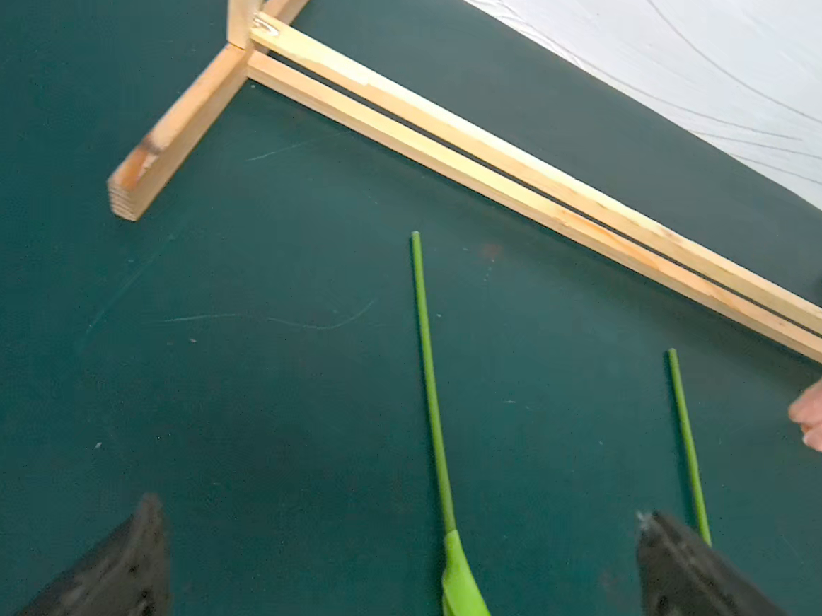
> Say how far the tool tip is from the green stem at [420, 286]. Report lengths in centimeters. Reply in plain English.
The green stem at [420, 286] is located 19.0 centimeters from the end effector's fingertips.
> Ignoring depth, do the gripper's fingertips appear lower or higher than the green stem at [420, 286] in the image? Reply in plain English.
The gripper's fingertips are lower in the image.
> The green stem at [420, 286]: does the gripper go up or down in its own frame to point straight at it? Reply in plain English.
For pointing at the green stem at [420, 286], the required vertical shift in the end effector's frame is down.
